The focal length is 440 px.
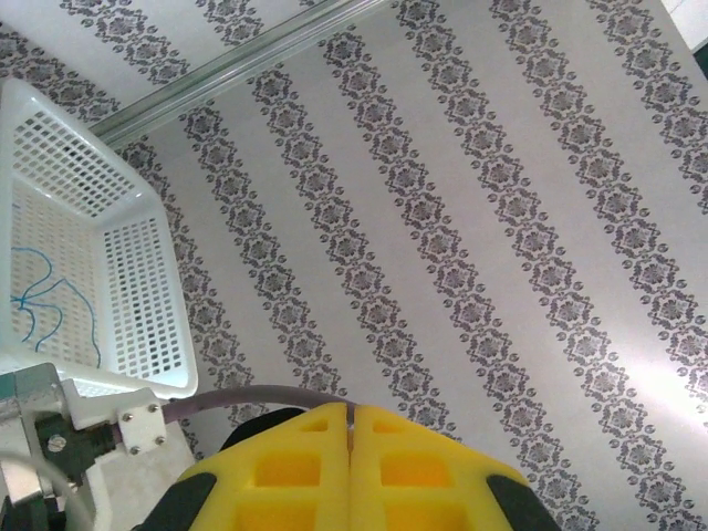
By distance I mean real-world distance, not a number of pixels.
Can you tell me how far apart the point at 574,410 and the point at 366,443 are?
2.323 feet

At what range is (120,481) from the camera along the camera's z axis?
49.8cm

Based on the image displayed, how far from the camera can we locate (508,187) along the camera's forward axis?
0.679 meters

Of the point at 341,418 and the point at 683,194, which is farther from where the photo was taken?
the point at 683,194

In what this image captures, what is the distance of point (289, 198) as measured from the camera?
72.3cm

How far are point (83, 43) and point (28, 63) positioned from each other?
7.4cm

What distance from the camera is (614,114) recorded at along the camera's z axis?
0.659m

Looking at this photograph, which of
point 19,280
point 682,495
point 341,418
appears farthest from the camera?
point 682,495

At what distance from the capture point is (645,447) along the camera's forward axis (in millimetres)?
649

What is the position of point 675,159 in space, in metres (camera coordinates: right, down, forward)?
(0.493, -0.164, 0.645)

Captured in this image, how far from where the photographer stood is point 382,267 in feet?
2.301

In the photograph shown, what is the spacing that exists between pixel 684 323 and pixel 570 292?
0.169 m

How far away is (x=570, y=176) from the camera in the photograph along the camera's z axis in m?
0.667

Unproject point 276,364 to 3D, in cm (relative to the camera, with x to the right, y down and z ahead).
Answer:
(-11.7, 15.7, 71.9)

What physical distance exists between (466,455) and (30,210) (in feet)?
2.108

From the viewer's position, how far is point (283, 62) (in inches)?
28.67

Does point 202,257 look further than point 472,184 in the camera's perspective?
Yes

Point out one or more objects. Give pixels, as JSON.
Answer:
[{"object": "blue cable", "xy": [27, 300]}]
